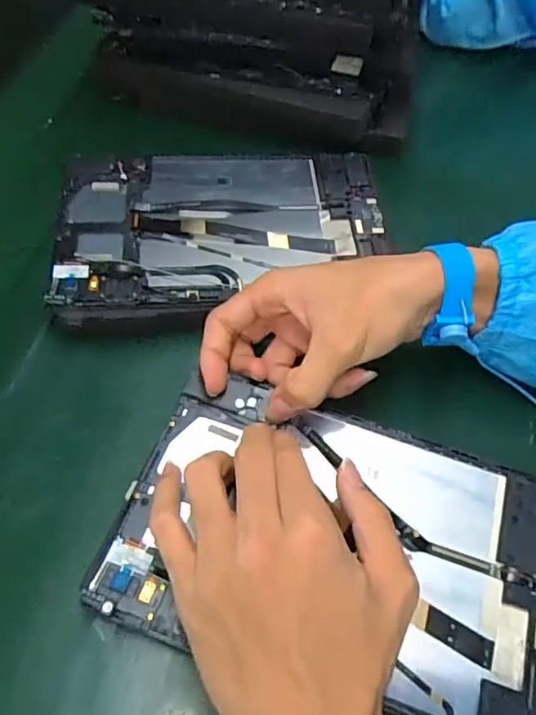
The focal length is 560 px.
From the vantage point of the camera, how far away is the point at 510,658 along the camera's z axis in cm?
27.6

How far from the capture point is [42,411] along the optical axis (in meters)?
0.366

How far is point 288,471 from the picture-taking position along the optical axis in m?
0.268

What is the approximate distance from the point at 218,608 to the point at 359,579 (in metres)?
0.062

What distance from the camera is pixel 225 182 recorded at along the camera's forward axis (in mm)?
443

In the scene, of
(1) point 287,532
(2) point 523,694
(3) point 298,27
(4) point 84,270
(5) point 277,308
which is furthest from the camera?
(3) point 298,27

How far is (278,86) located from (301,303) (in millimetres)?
248

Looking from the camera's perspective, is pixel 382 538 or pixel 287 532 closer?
pixel 287 532

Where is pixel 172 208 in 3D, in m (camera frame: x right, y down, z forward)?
(-0.072, -0.112, 0.422)

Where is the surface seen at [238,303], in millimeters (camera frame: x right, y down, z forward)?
(-18, -33, 342)

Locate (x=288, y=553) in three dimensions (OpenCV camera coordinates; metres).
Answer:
(0.009, 0.081, 0.233)

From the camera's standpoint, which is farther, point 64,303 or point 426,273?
point 64,303

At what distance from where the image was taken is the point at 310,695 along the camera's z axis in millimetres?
220

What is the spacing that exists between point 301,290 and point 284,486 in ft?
0.412

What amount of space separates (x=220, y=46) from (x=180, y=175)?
0.386 ft

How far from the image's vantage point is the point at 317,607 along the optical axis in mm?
228

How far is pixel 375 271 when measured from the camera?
32.3cm

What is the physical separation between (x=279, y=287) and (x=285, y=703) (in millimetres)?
213

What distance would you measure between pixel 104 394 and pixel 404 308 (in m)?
0.200

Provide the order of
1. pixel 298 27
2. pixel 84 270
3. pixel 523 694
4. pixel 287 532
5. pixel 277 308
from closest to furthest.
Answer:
pixel 287 532 → pixel 523 694 → pixel 277 308 → pixel 84 270 → pixel 298 27

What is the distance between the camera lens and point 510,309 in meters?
0.330

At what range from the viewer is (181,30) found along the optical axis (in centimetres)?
45.2
